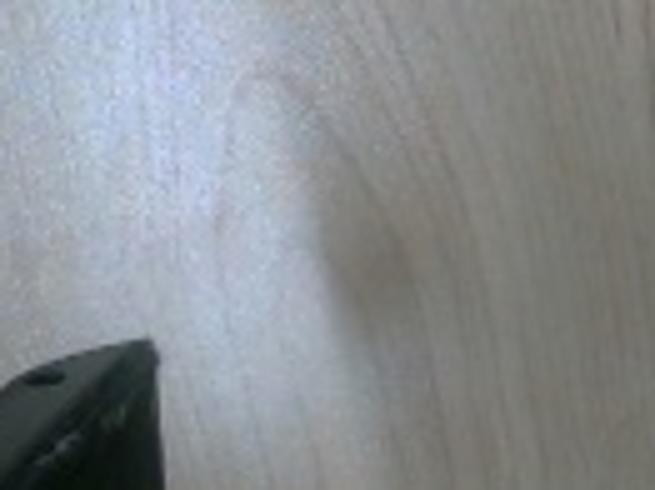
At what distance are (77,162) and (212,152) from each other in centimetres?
1.8

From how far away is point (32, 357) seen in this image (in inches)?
5.95

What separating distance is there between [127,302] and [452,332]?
0.043 metres

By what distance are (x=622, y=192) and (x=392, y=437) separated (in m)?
0.044

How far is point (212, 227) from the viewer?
14.4 centimetres

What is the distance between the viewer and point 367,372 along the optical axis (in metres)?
0.144

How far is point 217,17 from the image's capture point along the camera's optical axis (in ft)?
0.457

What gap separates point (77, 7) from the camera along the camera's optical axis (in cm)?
14.2

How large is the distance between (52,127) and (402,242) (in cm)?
4.6

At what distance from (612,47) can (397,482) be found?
0.207 feet

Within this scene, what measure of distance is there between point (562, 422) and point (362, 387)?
0.089 ft

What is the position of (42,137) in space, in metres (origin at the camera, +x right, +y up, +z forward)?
(-0.035, 0.013, 0.145)

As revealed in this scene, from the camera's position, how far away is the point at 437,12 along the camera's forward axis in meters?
0.134

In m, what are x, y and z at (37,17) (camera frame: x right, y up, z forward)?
(-0.035, 0.027, 0.143)

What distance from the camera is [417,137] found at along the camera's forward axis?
0.451 ft

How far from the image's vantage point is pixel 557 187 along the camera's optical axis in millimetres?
136

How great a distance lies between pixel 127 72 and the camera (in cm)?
14.2

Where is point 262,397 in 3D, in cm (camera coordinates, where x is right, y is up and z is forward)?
(-0.8, -2.1, 14.7)
